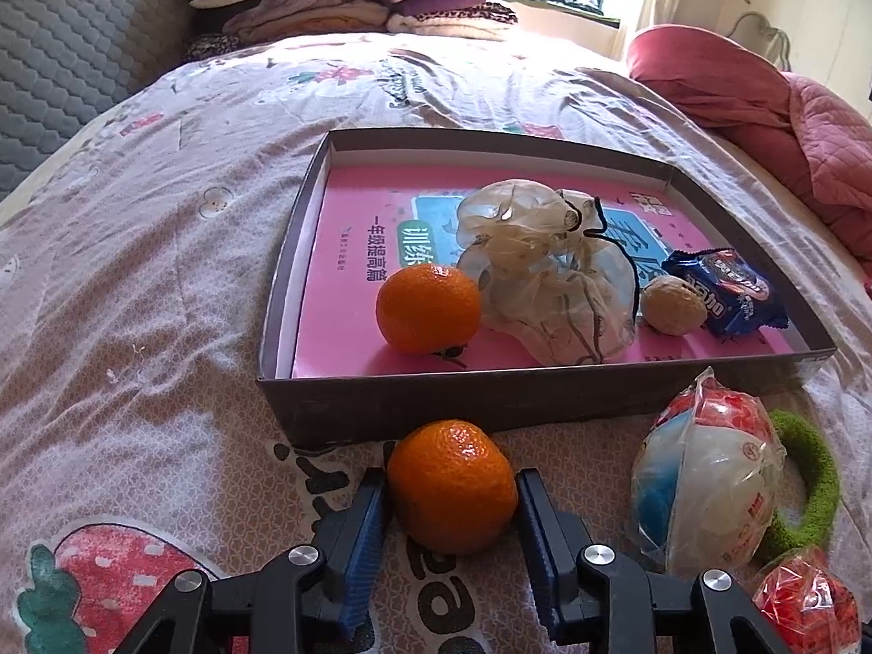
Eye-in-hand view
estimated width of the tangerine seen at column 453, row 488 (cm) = 3
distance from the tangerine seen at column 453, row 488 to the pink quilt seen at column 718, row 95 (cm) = 92
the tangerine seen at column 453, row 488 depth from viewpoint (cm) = 10
